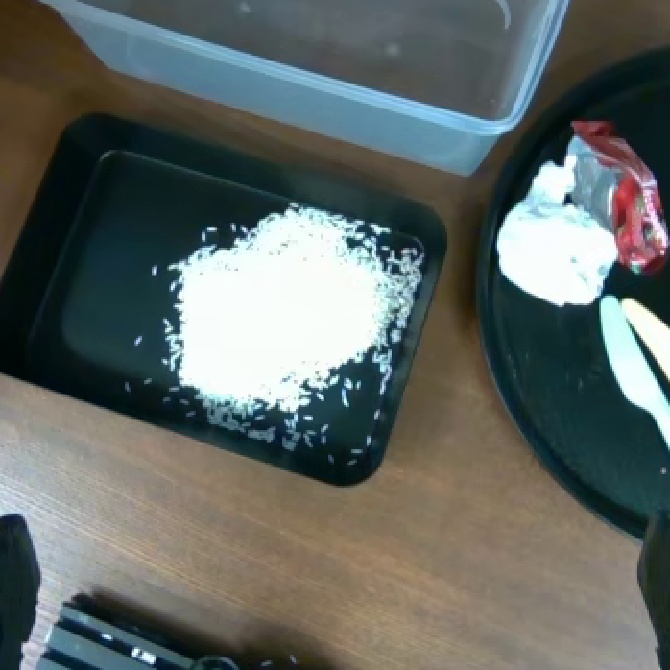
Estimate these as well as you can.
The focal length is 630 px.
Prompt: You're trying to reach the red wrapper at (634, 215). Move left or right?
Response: right

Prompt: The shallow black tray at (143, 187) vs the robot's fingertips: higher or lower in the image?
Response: higher

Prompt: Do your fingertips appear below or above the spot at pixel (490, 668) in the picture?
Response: above

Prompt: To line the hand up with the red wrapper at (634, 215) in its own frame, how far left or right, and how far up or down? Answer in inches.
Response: right by 7.3; down by 1.6

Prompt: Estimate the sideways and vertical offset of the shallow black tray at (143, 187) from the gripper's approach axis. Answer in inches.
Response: left by 5.7; down by 1.4

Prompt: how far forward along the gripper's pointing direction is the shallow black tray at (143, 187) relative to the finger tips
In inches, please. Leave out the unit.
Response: 14.8

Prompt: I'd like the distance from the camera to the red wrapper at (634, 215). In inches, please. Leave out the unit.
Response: 15.6

